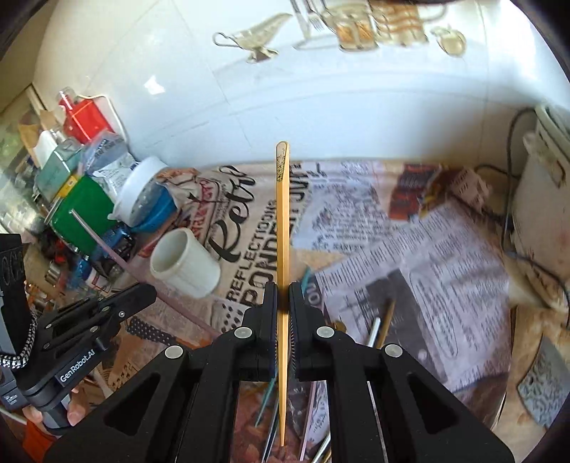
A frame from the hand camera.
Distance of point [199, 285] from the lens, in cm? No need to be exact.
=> 33 centimetres.
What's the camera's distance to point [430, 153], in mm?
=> 286 millimetres.
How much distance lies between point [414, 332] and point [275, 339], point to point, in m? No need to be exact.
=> 0.23 metres.
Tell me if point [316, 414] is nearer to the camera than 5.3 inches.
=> No.
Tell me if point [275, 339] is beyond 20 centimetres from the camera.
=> No.
